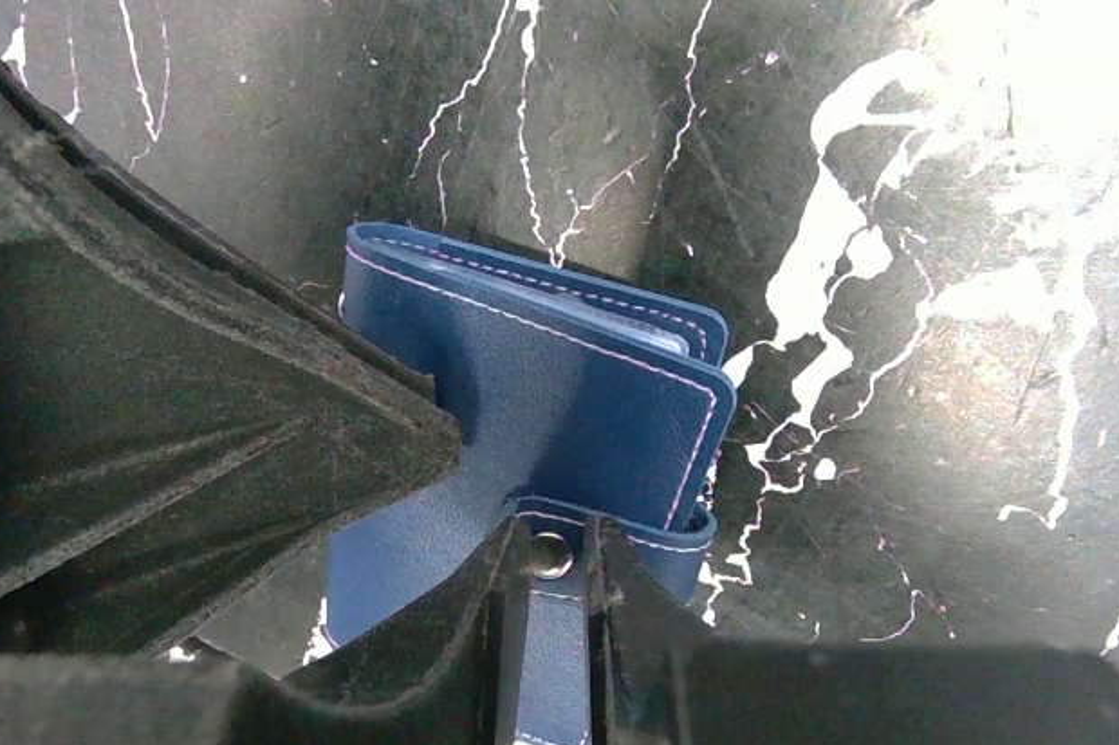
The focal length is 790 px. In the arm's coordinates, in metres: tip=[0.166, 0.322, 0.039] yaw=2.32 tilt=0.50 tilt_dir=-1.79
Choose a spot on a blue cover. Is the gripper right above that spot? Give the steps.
Blue cover: at (567, 359)
Where the gripper would land: (560, 520)
Error right in the picture: about 0.002 m
Error up in the picture: about 0.033 m
Picture right, in the arm's axes = (cos(yaw), sin(yaw)) = (cos(2.32), sin(2.32)) = (-0.681, 0.732)
Picture up, in the arm's axes = (-sin(yaw), cos(yaw)) = (-0.732, -0.681)
Move = error right * picture right + error up * picture up = 0.002 * (-0.681, 0.732) + 0.033 * (-0.732, -0.681) = (-0.026, -0.021) m
Goal = tip + move = (0.166, 0.322) + (-0.026, -0.021) = (0.140, 0.301) m
Distance to move = sqrt((-0.026)^2 + (-0.021)^2) = 0.033 m
Lined up (within 0.02 m)? 0.033 >= 0.02, so no
